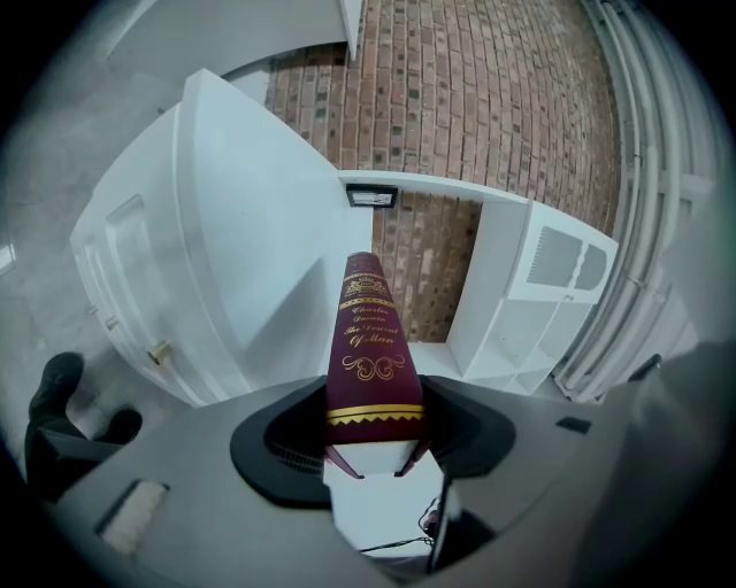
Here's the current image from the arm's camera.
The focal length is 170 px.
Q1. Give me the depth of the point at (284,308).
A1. Around 18.3 centimeters

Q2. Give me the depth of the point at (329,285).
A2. Around 38.7 centimeters

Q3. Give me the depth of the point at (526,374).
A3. Around 85.0 centimeters

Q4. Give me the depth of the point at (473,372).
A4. Around 68.1 centimeters

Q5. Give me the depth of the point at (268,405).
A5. Around 6.4 centimeters

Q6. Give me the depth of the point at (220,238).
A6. Around 8.8 centimeters

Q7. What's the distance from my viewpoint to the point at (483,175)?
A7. Around 57.9 centimeters

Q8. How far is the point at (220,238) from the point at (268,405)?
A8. Around 10.2 centimeters

